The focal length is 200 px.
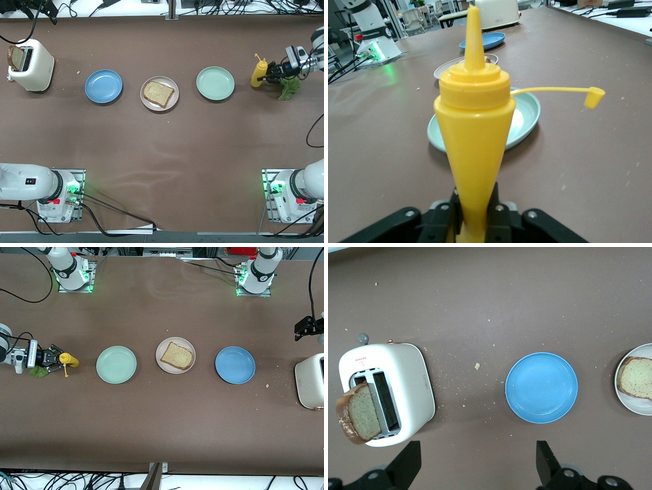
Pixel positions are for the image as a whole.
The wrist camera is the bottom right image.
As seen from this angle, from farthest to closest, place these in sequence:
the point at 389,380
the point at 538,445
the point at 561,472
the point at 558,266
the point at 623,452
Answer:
1. the point at 623,452
2. the point at 558,266
3. the point at 389,380
4. the point at 538,445
5. the point at 561,472

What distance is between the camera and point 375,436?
395 millimetres

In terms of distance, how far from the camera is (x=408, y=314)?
54.7 centimetres

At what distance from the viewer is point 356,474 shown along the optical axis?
60.3cm

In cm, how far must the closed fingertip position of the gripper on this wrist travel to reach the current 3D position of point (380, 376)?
34.5

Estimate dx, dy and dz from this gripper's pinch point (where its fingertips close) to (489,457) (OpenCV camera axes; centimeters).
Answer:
(0.5, 19.7, 42.1)

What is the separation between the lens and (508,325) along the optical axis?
21.38 inches

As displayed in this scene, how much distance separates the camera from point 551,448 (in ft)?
1.890

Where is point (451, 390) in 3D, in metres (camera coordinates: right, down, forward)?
(-0.115, 0.059, 0.567)

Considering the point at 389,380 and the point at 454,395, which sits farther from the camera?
the point at 454,395

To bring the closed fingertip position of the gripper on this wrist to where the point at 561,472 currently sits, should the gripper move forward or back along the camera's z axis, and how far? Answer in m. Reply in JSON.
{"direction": "back", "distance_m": 0.058}

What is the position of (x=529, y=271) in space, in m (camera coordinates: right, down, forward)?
(0.103, -0.266, 0.526)

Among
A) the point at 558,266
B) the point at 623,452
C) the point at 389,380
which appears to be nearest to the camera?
the point at 389,380

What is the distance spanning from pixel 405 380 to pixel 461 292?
281 millimetres

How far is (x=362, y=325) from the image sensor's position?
554 mm

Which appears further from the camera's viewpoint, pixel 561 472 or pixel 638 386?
pixel 638 386

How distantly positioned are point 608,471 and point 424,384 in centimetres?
59.1

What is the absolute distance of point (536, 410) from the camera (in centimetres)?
56.0

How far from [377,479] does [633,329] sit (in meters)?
0.646

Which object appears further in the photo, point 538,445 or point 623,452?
point 623,452

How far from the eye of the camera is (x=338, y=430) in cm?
58.9

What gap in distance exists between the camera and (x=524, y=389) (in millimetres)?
555

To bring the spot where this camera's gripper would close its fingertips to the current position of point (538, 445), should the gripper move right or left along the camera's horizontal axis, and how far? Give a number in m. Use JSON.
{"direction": "right", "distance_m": 0.044}

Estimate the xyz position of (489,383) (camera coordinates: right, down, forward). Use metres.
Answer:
(-0.007, 0.035, 0.561)

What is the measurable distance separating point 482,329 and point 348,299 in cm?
38.6

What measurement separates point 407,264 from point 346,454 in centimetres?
59.0

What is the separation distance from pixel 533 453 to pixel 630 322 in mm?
460
